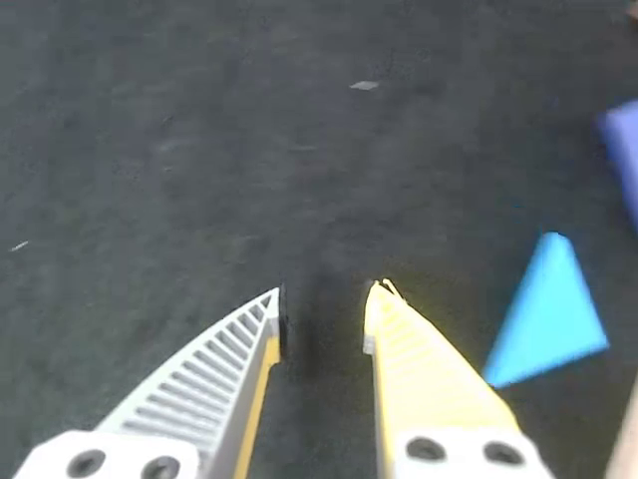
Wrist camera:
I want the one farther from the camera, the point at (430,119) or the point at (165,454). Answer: the point at (430,119)
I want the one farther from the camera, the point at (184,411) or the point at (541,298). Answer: the point at (541,298)
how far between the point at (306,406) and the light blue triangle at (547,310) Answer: about 3.0 inches
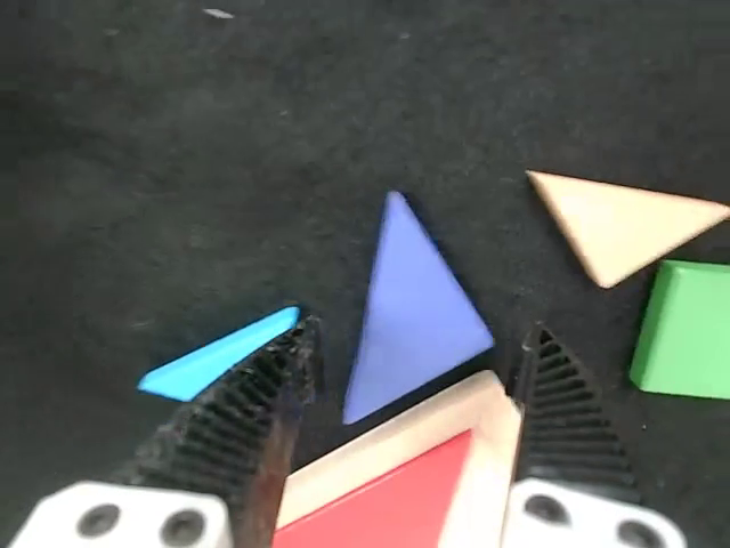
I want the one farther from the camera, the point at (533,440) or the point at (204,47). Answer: the point at (204,47)
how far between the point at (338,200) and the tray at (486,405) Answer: about 2.9 inches
